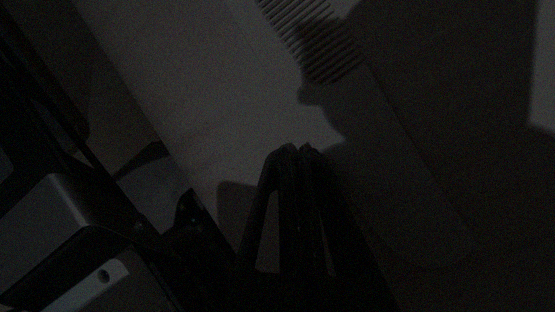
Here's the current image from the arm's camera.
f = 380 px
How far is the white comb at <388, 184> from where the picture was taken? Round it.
Roughly 5 inches.
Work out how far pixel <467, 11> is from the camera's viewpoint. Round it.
Roughly 4 inches.
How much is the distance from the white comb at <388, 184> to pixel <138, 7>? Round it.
Roughly 4 inches.
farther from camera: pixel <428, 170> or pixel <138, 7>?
Pixel <138, 7>.
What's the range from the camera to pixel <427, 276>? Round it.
Roughly 5 inches.
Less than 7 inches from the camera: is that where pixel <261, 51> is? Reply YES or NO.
YES.
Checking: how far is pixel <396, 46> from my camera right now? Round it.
Roughly 4 inches.
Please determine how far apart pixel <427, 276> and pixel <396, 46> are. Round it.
Roughly 3 inches.
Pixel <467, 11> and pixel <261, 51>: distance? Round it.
Roughly 2 inches.
